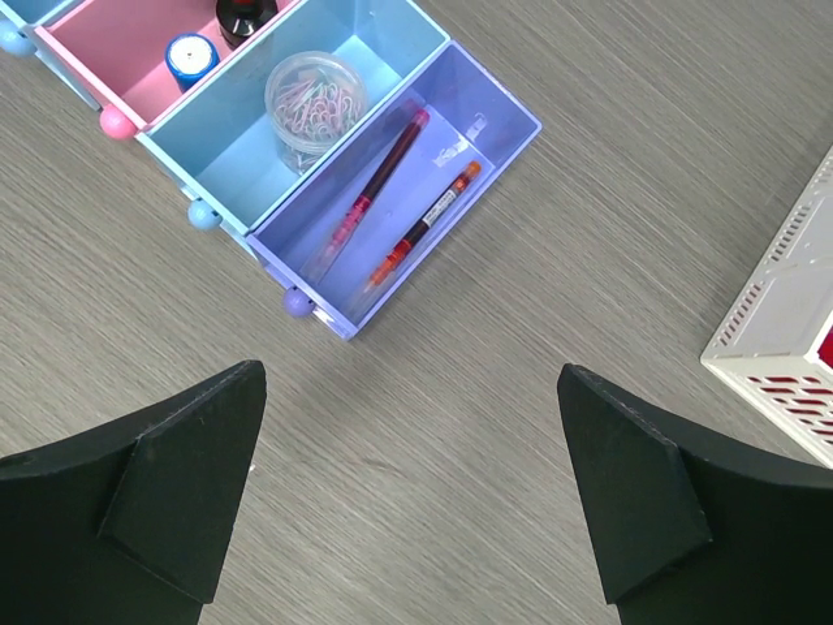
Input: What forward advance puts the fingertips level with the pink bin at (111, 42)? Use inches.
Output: 8.8 inches
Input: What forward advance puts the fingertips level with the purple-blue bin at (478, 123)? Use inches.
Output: 9.1 inches
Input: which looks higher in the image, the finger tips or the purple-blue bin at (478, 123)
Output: The purple-blue bin at (478, 123)
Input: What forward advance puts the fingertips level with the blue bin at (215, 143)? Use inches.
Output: 7.9 inches
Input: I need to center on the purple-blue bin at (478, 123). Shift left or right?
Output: Right
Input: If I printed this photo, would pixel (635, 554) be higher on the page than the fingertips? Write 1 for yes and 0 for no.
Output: 0
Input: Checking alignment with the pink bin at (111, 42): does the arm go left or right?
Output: Left
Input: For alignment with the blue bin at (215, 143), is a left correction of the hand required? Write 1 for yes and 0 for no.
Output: 1
